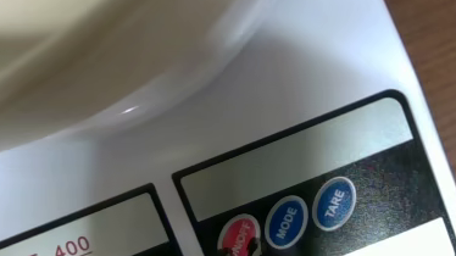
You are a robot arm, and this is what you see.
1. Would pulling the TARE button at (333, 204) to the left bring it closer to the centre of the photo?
Yes
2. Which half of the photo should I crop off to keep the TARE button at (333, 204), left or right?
Left
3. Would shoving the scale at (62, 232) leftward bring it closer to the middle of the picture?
No
